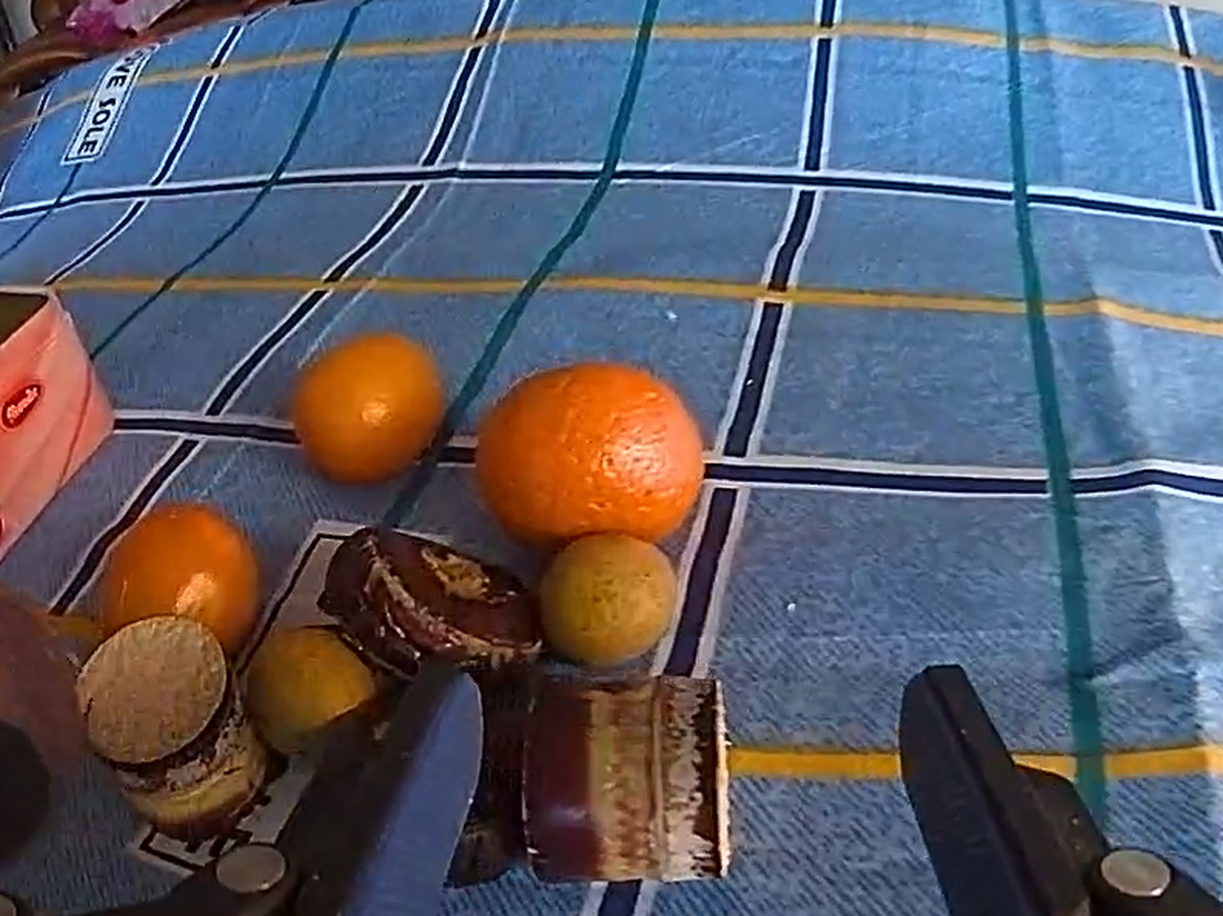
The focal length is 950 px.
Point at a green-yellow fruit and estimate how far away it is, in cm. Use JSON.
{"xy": [606, 599], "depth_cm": 17.4}
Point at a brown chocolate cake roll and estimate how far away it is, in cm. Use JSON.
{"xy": [627, 773], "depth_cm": 13.1}
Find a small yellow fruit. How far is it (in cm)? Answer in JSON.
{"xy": [310, 687], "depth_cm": 15.5}
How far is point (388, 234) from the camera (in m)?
0.340
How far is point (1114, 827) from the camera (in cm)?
14.1
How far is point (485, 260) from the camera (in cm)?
31.5
